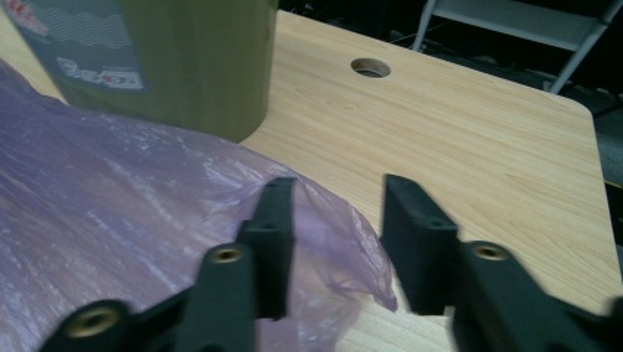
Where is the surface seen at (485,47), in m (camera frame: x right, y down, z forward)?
(1.035, -0.763, 1.879)

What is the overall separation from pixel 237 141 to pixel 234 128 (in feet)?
0.051

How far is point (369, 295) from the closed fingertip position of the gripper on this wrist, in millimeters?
104

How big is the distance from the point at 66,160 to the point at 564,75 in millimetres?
2058

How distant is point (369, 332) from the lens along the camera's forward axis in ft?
0.577

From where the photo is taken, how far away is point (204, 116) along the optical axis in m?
0.232

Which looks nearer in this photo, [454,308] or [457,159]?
[454,308]

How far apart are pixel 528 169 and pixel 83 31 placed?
0.346 meters

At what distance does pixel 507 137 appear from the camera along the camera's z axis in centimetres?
31.9

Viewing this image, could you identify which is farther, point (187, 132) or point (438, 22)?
point (438, 22)

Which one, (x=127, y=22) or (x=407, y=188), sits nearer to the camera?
(x=407, y=188)

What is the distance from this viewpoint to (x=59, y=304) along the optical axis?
0.170m

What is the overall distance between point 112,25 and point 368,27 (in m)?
1.846

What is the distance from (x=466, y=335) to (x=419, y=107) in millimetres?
306

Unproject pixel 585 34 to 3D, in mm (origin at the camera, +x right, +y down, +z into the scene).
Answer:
(1302, -673, 1506)

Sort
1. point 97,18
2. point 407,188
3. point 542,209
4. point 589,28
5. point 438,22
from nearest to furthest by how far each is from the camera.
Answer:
point 407,188, point 97,18, point 542,209, point 589,28, point 438,22

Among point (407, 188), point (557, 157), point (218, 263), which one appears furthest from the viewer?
point (557, 157)

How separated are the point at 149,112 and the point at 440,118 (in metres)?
0.270

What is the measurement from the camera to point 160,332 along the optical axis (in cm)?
6.2

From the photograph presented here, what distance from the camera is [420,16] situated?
5.754 feet

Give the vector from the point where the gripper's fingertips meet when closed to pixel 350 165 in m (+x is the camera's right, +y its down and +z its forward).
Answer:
(0.024, -0.016, 0.156)

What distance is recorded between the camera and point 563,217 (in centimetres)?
24.9

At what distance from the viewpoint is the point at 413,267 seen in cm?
7.7

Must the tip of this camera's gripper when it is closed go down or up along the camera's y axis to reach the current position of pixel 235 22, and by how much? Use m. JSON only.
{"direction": "up", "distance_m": 0.101}

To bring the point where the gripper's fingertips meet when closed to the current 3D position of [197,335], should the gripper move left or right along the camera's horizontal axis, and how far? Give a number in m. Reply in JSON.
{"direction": "left", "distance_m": 0.026}

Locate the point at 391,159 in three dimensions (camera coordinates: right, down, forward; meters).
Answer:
(0.071, -0.015, 0.279)

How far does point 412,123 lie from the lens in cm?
31.8
